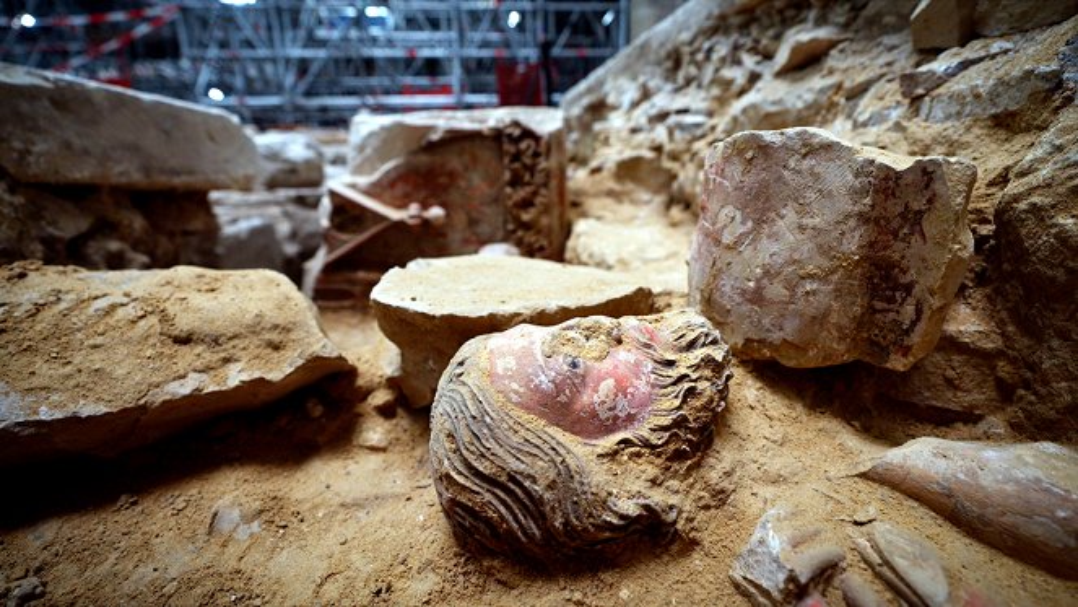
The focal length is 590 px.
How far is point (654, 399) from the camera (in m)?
0.56
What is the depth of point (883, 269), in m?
0.58
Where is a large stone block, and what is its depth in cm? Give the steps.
Location: (830, 249)
Edges: (696, 240), (966, 256)
Size in the image = sqrt((966 - 696)^2 + (256 - 240)^2) = 270 px
Real size: about 27.0 cm
Depth = focal length * real size / size in the image = 590 * 27.0 / 270 = 59.0 cm
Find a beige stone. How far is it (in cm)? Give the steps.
Location: (485, 305)
Edges: (381, 324), (651, 292)
Size in the image = sqrt((651 - 381)^2 + (324 - 292)^2) = 272 px
Real size: about 34.4 cm
Depth = focal length * real size / size in the image = 590 * 34.4 / 272 = 74.6 cm
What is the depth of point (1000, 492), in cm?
47.4
